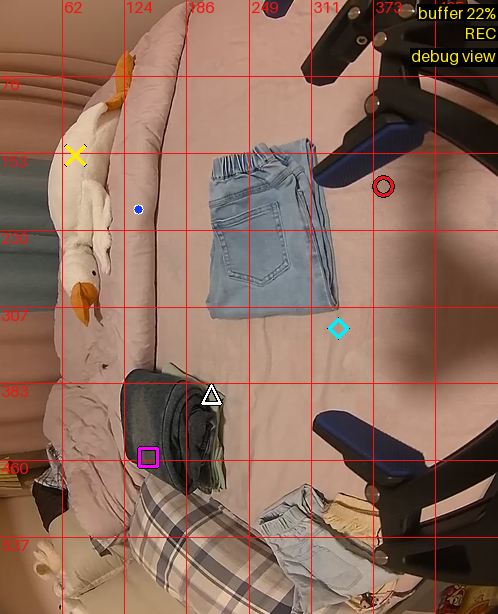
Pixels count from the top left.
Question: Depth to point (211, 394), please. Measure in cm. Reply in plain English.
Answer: The depth at point (211, 394) is 44.1 cm.

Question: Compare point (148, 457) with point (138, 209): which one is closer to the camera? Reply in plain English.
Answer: Weighing point (148, 457) against point (138, 209) for camera distance, the nearer is point (148, 457).

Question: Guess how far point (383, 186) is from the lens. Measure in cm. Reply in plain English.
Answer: Looking through the camera, point (383, 186) is about 24.3 cm away.

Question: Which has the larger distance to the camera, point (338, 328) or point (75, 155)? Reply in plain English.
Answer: Measured from the camera, the farther of point (338, 328) and point (75, 155) is point (75, 155).

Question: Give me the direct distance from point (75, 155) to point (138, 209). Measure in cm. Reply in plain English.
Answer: Going straight from point (75, 155) to point (138, 209) covers 32.5 cm.

